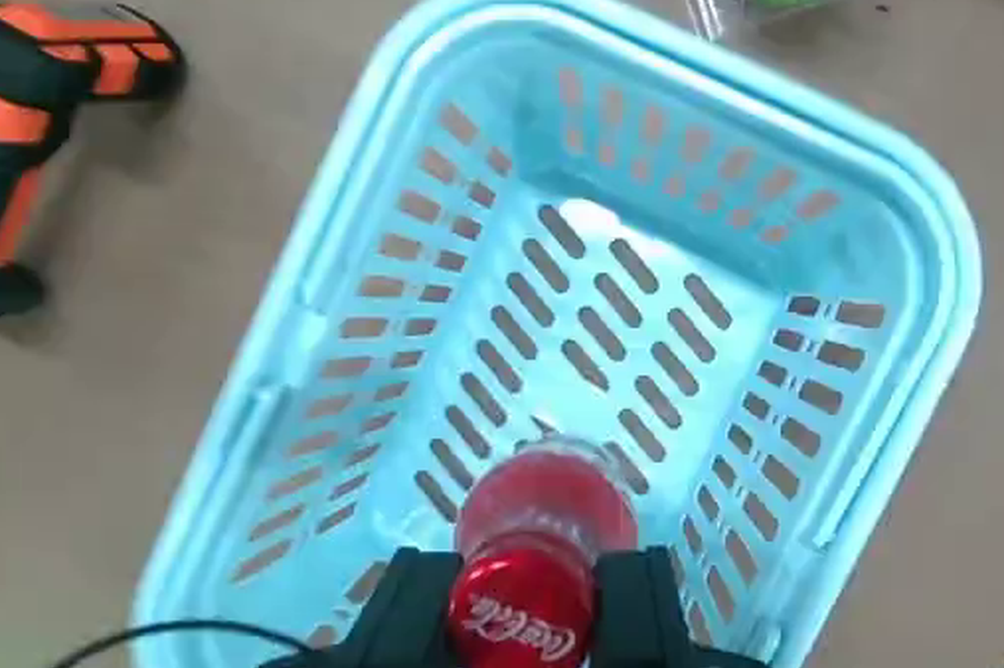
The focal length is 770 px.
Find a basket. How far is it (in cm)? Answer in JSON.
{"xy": [585, 226], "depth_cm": 44.5}
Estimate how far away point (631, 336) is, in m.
0.448
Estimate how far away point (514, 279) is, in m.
0.449
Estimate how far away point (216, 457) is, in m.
0.281
